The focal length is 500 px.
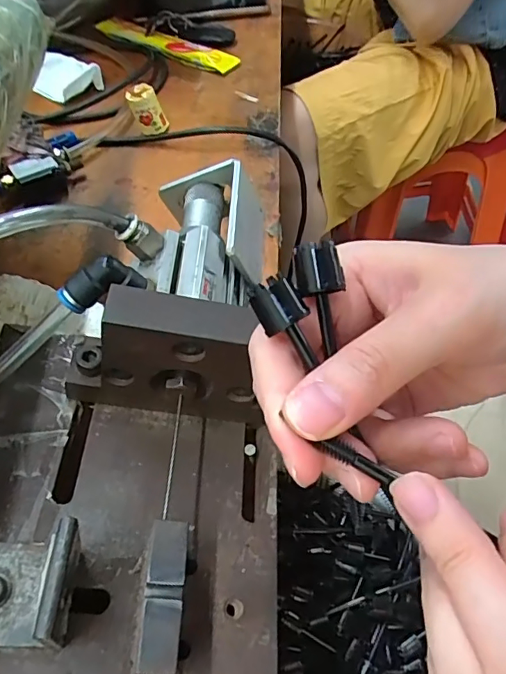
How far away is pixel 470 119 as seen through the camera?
2.457ft

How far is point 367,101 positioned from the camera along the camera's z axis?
2.137 ft

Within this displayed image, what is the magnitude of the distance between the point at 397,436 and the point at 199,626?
0.121 m

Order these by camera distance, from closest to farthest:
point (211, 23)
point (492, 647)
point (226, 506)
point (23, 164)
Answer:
point (492, 647) → point (226, 506) → point (23, 164) → point (211, 23)

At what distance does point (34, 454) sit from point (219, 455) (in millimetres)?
85

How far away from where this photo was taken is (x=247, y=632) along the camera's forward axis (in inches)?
8.05

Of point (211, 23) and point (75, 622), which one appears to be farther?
point (211, 23)

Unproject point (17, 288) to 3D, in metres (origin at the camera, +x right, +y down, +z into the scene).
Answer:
(-0.138, -0.028, 0.290)

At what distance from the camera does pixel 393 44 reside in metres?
0.711

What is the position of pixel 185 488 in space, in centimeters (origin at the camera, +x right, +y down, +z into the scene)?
(-3.1, 7.1, 23.2)

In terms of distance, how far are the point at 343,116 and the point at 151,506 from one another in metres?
0.571

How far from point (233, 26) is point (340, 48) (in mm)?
433

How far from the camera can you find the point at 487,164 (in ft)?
3.066

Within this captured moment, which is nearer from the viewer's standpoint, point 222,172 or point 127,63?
point 222,172

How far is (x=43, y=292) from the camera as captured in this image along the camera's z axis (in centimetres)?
29.6

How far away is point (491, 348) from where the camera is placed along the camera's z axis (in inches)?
5.86

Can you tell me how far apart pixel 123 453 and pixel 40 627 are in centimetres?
9.2

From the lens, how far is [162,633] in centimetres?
17.1

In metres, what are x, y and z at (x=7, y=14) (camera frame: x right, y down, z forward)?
(-0.139, -0.183, 0.280)

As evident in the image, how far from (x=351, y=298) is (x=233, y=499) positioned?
0.392ft

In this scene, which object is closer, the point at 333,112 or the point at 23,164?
the point at 23,164

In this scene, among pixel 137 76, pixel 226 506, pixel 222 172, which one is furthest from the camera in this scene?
pixel 137 76

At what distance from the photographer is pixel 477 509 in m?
0.381
